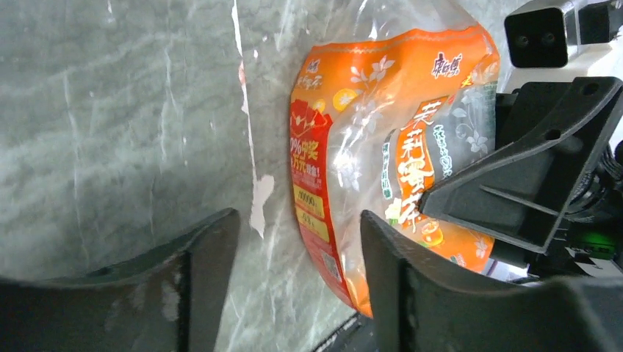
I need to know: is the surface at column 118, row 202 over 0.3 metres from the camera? no
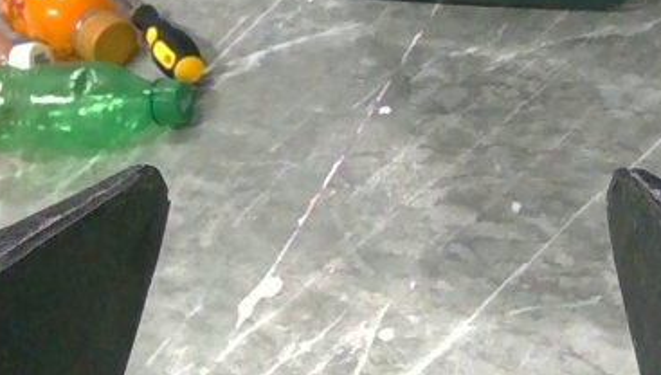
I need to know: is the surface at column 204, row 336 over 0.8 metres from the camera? no
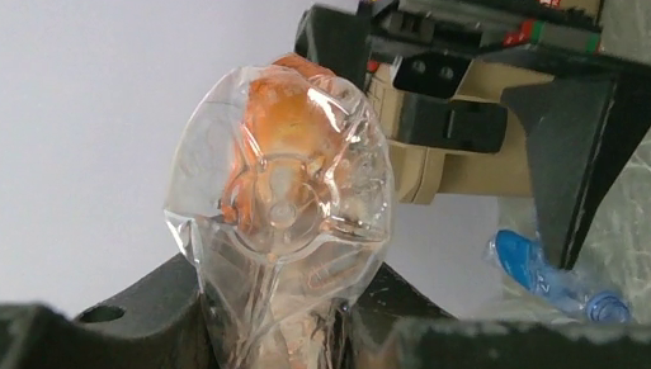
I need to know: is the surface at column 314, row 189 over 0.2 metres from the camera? no
